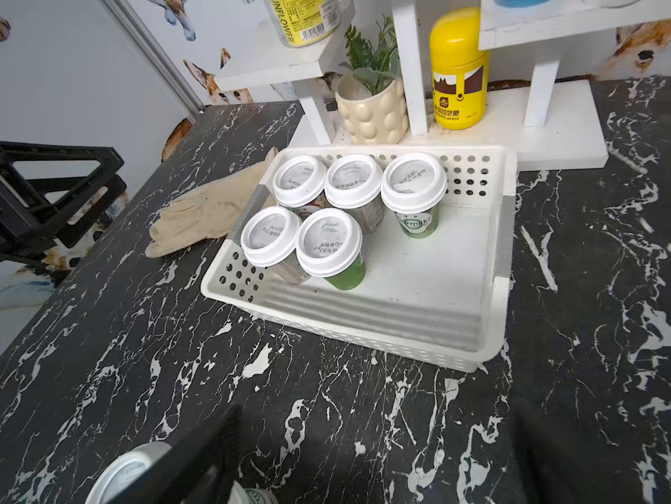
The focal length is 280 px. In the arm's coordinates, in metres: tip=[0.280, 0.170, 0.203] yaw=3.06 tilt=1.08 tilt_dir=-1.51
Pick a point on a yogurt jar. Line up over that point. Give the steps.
Yogurt jar: pixel (413, 181)
Spot straight below the gripper: (433, 446)
Error right in the picture ≈ 0.008 m, ignoring height (the point only appears left of the landing spot because of the viewpoint)
Error up in the picture ≈ 0.225 m
Picture right, in the arm's axes = (cos(yaw), sin(yaw)) = (cos(3.06), sin(3.06)) = (-0.997, 0.082)
Picture up, in the arm's axes = (-sin(yaw), cos(yaw)) = (-0.082, -0.997)
Move = error right × picture right + error up × picture up = 0.008 × (-0.997, 0.082) + 0.225 × (-0.082, -0.997) = (-0.026, -0.224) m
New position = tip + move = (0.280, 0.170) + (-0.026, -0.224) = (0.254, -0.054) m
Distance to move = √((-0.026)² + (-0.224)²) = 0.226 m
Lined up before moving (within 0.02 m)? 0.226 ≥ 0.02, so no
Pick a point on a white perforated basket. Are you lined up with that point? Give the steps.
White perforated basket: pixel (424, 308)
Spot straight below the gripper: (433, 446)
Error right in the picture ≈ 0.002 m
Error up in the picture ≈ 0.119 m
Picture right, in the arm's axes = (cos(yaw), sin(yaw)) = (cos(3.06), sin(3.06)) = (-0.997, 0.082)
Picture up, in the arm's axes = (-sin(yaw), cos(yaw)) = (-0.082, -0.997)
Move = error right × picture right + error up × picture up = 0.002 × (-0.997, 0.082) + 0.119 × (-0.082, -0.997) = (-0.012, -0.118) m
New position = tip + move = (0.280, 0.170) + (-0.012, -0.118) = (0.268, 0.052) m
Distance to move = √((-0.012)² + (-0.118)²) = 0.119 m
Lined up (within 0.02 m)? 0.119 ≥ 0.02, so no
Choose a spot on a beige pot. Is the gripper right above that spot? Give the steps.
Beige pot: pixel (377, 119)
Spot straight below the gripper: (433, 446)
Error right in the picture ≈ -0.035 m
Error up in the picture ≈ 0.350 m
Picture right, in the arm's axes = (cos(yaw), sin(yaw)) = (cos(3.06), sin(3.06)) = (-0.997, 0.082)
Picture up, in the arm's axes = (-sin(yaw), cos(yaw)) = (-0.082, -0.997)
Move = error right × picture right + error up × picture up = -0.035 × (-0.997, 0.082) + 0.350 × (-0.082, -0.997) = (0.006, -0.352) m
New position = tip + move = (0.280, 0.170) + (0.006, -0.352) = (0.286, -0.182) m
Distance to move = √(0.006² + (-0.352)²) = 0.352 m
Lined up (within 0.02 m)? 0.352 ≥ 0.02, so no
